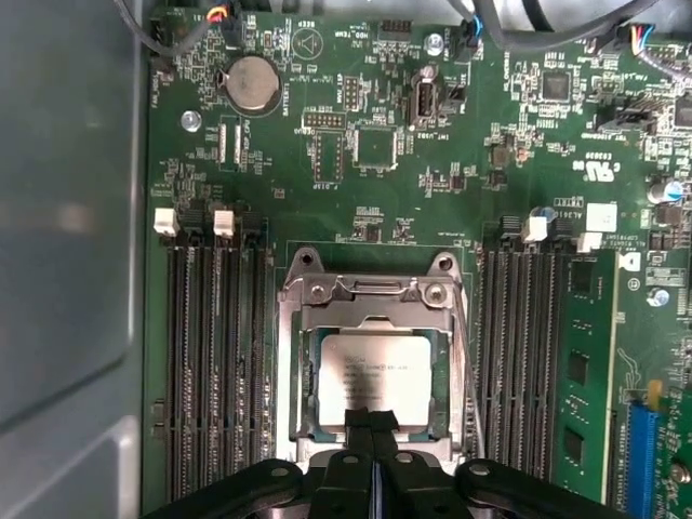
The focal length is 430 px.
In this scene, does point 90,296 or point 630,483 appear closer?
point 90,296

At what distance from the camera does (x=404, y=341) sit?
16.8 cm

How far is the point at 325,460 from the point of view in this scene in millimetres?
118

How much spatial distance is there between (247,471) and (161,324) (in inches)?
3.31

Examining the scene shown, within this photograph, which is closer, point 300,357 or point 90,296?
point 90,296

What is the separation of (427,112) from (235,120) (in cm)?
7.5

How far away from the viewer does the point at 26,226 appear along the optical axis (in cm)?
10.3

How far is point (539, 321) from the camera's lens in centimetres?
17.6

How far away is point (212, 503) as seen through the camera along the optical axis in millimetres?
92

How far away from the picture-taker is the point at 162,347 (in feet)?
0.556

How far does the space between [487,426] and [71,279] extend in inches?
6.37

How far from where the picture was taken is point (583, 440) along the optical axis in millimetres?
159

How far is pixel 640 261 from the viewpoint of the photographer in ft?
0.597

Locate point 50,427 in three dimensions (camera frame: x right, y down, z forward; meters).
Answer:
(-0.080, 0.044, 0.115)

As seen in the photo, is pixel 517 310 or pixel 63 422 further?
pixel 517 310

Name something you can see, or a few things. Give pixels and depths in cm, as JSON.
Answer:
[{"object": "cpu", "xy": [373, 378], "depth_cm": 16.8}, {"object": "socket", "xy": [368, 290], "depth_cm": 16.9}]

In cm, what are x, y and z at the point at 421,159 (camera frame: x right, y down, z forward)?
(3.1, -4.3, 17.5)

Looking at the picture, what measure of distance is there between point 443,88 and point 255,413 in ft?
0.497
